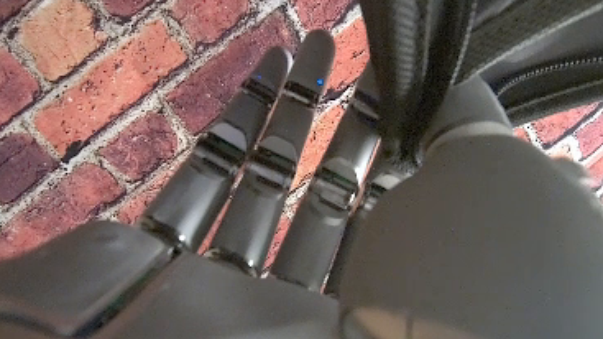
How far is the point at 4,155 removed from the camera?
45.4 centimetres

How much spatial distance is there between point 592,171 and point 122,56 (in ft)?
2.458

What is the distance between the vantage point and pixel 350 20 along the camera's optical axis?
490mm

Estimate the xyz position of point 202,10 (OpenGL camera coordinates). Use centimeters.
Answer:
(-11.8, 17.6, -46.1)

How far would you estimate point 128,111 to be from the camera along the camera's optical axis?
1.555 ft

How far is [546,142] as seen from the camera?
582mm

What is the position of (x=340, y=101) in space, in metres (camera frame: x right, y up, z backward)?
(0.056, 0.086, -0.512)

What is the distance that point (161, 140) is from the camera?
0.491 metres

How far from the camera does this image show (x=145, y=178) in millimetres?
499

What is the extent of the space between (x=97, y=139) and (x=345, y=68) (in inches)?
12.97

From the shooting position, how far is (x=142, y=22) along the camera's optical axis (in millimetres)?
453

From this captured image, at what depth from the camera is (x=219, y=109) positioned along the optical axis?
0.493 meters

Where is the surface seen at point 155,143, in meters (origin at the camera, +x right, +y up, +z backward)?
(-0.189, 0.029, -0.490)

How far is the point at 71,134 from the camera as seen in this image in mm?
465

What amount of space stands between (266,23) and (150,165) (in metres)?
0.228
